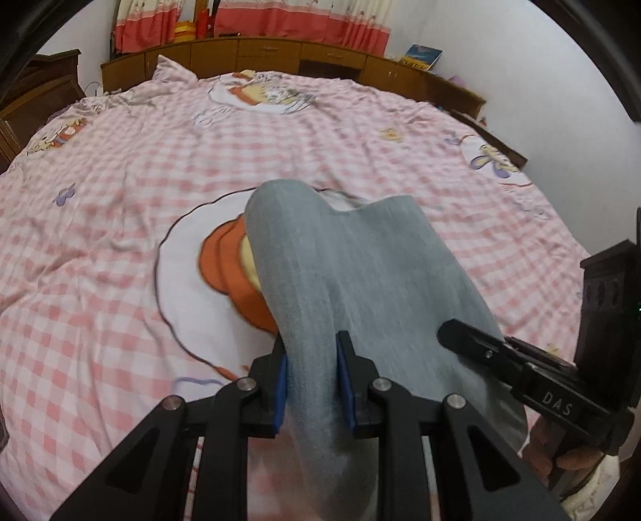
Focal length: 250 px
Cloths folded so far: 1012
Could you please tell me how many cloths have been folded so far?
So far, 1012 cloths have been folded.
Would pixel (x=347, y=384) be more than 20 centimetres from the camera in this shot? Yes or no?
no
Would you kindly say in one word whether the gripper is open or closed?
Open
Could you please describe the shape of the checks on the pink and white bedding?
Small squares
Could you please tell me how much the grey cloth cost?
Can't tell from the photo.
